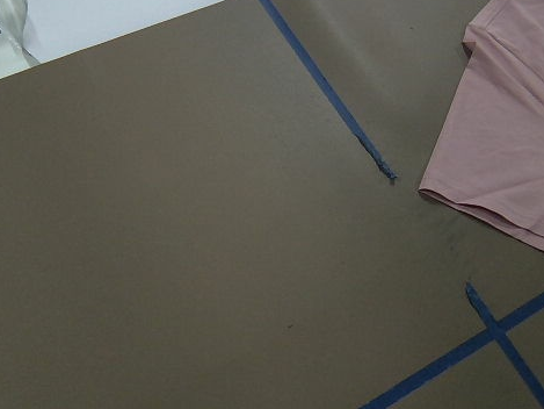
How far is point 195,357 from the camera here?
1.333 feet

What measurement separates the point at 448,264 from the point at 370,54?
0.733ft

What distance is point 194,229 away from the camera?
1.469 ft

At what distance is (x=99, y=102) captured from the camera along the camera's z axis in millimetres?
492

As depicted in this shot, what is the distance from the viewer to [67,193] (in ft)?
1.487

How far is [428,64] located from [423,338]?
0.272 m

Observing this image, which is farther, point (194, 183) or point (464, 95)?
point (464, 95)

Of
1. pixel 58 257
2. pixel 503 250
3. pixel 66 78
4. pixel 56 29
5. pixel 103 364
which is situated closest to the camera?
pixel 103 364

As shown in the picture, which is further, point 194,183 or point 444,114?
point 444,114

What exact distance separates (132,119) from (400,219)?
0.834ft

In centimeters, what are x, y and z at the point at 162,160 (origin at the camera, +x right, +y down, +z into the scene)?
(-9.6, -3.8, 47.3)

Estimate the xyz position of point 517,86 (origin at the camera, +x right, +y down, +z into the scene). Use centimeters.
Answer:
(24.4, -11.7, 53.1)

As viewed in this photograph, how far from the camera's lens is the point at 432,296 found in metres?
0.438

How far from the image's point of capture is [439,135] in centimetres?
50.2

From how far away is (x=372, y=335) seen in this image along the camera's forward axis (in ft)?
1.385

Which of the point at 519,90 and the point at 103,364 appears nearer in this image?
the point at 103,364

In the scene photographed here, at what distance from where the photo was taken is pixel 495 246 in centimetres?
46.0

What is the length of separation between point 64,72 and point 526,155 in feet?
1.433

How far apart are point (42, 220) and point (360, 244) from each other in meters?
0.262

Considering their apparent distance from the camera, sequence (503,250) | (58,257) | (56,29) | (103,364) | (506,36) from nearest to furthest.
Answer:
(103,364) → (58,257) → (503,250) → (506,36) → (56,29)

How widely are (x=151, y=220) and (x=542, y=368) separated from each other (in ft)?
1.086

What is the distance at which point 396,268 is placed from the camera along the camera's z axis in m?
0.445

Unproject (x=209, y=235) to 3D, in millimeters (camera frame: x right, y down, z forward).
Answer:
(-52, 25, 447)
